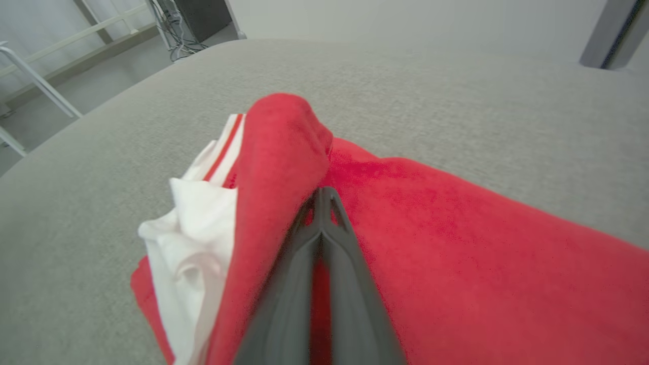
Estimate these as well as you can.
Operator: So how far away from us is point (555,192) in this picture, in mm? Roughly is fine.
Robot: Approx. 130 millimeters
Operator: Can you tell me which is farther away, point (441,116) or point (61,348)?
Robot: Point (441,116)
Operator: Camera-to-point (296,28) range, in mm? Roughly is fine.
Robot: Approx. 733 millimeters
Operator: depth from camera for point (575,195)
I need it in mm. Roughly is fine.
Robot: Approx. 127 millimeters
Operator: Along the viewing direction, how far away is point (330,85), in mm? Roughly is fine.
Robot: Approx. 254 millimeters
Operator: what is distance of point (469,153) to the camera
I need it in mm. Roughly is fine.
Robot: Approx. 161 millimeters
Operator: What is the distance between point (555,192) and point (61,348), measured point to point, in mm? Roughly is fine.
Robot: Approx. 280 millimeters
